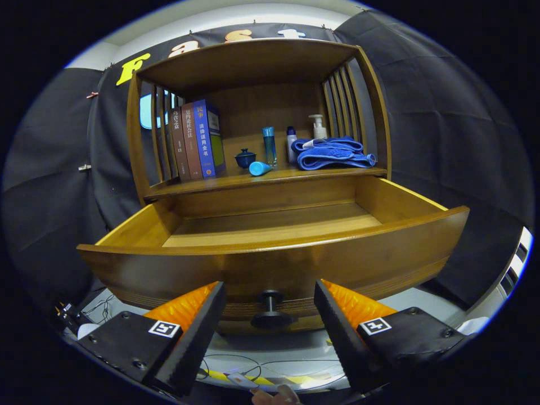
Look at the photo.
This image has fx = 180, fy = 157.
Measured from the camera, the farther of the spot at pixel [413, 223] and the countertop located at [266, 179] is the countertop located at [266, 179].
The camera depth at the white pump bottle located at [318, 126] is 555 millimetres.
For the folded blue towel located at [334, 152] versus the small dark blue lidded cup located at [246, 158], closer to the camera is the folded blue towel.
The small dark blue lidded cup located at [246, 158] and the folded blue towel located at [334, 152] sit about 290 millimetres from each other.
With the spot at pixel [350, 274] set to zero depth, the tall blue bottle located at [270, 145] sits at 428 millimetres.
In camera coordinates, the spot at pixel [360, 136] has a depth of 405 millimetres.
